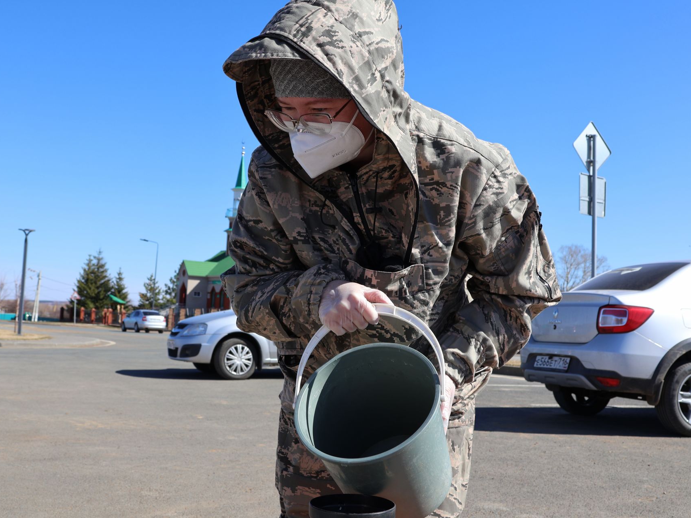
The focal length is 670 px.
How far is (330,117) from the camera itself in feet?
5.85

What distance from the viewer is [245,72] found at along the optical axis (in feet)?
6.51

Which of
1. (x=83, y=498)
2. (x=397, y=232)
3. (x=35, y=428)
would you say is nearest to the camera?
(x=397, y=232)

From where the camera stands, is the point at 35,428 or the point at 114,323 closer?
the point at 35,428

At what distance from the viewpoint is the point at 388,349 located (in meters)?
1.65

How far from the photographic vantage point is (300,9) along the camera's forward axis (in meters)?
1.75

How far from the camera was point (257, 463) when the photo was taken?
4.74 m

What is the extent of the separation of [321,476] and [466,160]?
0.96 metres

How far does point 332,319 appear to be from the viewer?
1.60 meters

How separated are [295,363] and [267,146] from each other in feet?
2.13

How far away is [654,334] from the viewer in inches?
231

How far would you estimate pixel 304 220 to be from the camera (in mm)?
1890

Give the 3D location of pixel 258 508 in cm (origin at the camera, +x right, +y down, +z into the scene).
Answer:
(-48, 137, 368)

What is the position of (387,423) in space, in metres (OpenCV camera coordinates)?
(0.12, 0.46, 1.86)

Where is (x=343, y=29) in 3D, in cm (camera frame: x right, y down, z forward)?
(-1, -58, 168)

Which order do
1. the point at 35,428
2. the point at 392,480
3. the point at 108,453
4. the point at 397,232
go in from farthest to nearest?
the point at 35,428 → the point at 108,453 → the point at 397,232 → the point at 392,480

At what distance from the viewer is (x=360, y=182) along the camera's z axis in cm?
186

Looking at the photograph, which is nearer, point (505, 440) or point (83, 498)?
point (83, 498)

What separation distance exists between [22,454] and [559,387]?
5.09 meters

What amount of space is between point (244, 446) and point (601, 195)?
7.86 metres

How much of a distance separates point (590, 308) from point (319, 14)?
513cm

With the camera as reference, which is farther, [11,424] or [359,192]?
[11,424]

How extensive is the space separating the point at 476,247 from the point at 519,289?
164 millimetres
